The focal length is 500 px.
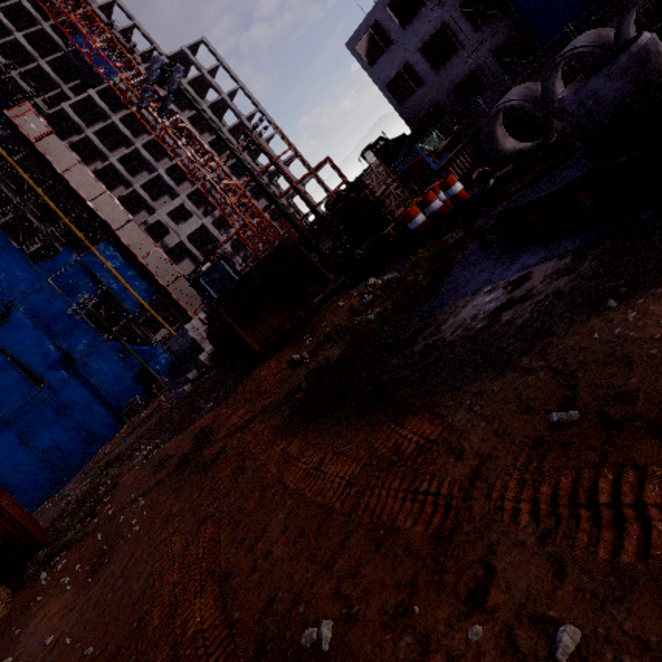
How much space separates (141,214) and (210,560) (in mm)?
61873

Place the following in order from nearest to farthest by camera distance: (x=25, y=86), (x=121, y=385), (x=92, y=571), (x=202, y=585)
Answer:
(x=202, y=585), (x=92, y=571), (x=121, y=385), (x=25, y=86)

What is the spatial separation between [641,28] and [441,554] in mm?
34086

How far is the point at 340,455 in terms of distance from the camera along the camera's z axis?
22.4 feet

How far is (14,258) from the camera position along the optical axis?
1834 inches

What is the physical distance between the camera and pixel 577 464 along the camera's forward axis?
12.5ft

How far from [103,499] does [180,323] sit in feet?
132

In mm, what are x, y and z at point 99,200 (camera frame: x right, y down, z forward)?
(-25109, -14058, 51871)

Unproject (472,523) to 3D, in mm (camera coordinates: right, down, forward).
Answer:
(1093, 1522, 3998)

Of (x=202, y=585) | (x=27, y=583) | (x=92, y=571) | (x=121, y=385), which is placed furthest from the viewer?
(x=121, y=385)

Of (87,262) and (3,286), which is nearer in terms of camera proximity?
(3,286)

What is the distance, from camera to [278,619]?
4.63 metres

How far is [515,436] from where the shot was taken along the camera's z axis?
15.0 ft

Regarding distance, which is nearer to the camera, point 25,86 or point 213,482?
point 213,482

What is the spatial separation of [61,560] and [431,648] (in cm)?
1528

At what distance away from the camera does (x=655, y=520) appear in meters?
2.95

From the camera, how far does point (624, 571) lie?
2884mm

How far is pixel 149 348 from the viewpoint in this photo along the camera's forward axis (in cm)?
5113

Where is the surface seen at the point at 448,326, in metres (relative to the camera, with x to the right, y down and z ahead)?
(1.81, -0.06, 8.04)

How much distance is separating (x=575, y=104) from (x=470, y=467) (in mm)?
7948

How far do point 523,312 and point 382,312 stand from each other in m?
4.98

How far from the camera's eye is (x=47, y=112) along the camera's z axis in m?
54.4

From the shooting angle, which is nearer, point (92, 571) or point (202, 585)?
point (202, 585)
